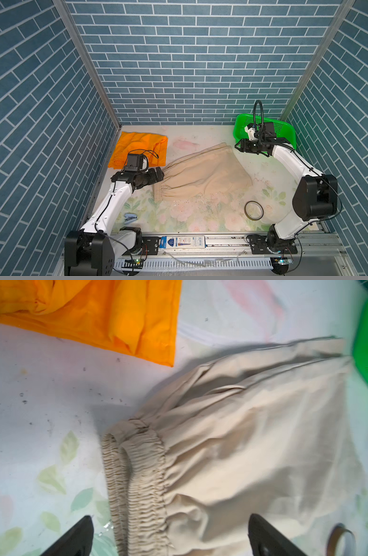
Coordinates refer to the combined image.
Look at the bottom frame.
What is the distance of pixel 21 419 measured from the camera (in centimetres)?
13.5

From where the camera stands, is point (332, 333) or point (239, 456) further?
point (332, 333)

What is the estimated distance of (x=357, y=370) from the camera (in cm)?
46.0

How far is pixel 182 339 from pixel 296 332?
0.261 meters

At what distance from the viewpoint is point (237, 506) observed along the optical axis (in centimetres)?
20.8

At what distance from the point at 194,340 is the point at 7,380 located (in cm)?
20.6

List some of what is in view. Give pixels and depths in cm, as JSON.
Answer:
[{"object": "waistband", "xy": [136, 471], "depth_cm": 13.7}]

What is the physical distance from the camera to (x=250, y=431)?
0.228 metres

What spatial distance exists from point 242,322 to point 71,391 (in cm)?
26.3

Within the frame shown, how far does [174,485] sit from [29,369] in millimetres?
173

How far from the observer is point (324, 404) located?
1.187 feet

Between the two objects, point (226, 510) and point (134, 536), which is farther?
point (226, 510)

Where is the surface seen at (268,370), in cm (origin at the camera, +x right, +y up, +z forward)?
(12.8, 6.6, 26.2)

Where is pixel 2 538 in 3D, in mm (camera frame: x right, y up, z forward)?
(-164, -101, 123)

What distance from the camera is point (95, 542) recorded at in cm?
15.9

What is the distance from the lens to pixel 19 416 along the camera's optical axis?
13.4cm

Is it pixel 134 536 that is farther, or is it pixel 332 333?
pixel 332 333

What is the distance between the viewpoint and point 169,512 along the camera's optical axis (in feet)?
0.505
